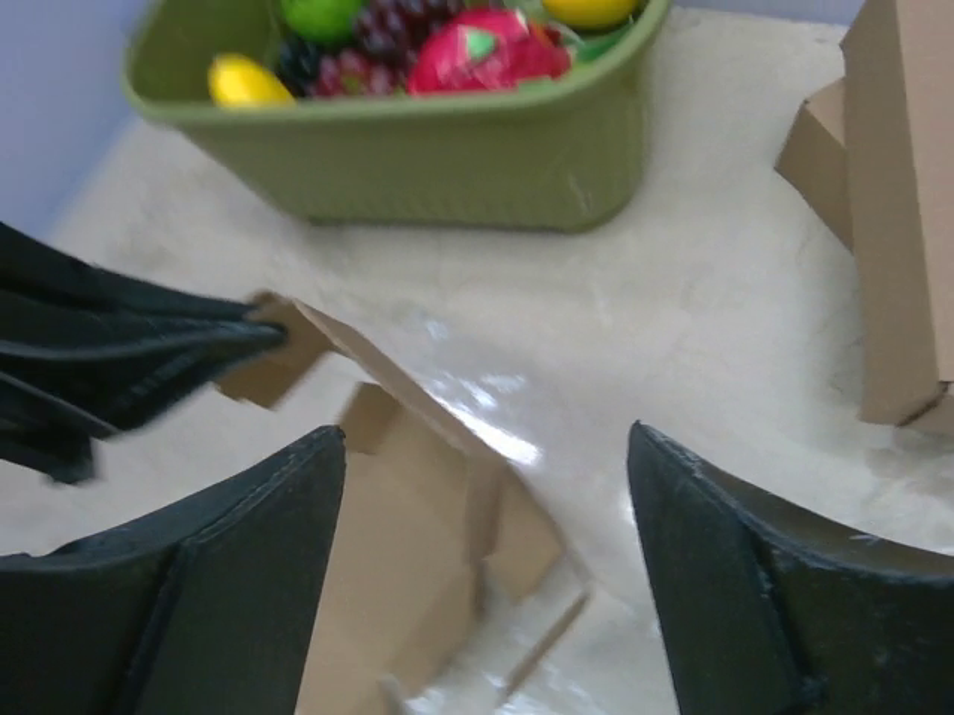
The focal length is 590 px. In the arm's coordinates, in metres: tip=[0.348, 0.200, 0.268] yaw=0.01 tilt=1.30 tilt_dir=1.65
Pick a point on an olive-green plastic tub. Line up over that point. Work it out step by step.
Olive-green plastic tub: pixel (447, 164)
Going straight down, the gripper lands at: (593, 549)
Error right in the image ≈ -0.064 m
Error up in the image ≈ 0.228 m
Image right, in the arm's axes = (cos(yaw), sin(yaw)) = (cos(0.01), sin(0.01)) = (1.000, 0.010)
Image up, in the arm's axes = (-sin(yaw), cos(yaw)) = (-0.010, 1.000)
Move = error right * image right + error up * image up = -0.064 * (1.000, 0.010) + 0.228 * (-0.010, 1.000) = (-0.066, 0.227) m
New position = tip + move = (0.348, 0.200) + (-0.066, 0.227) = (0.282, 0.427) m
Length of the move = sqrt((-0.066)^2 + 0.227^2) = 0.236 m
Lined up to begin with (within 0.02 m)? 0.236 >= 0.02, so no
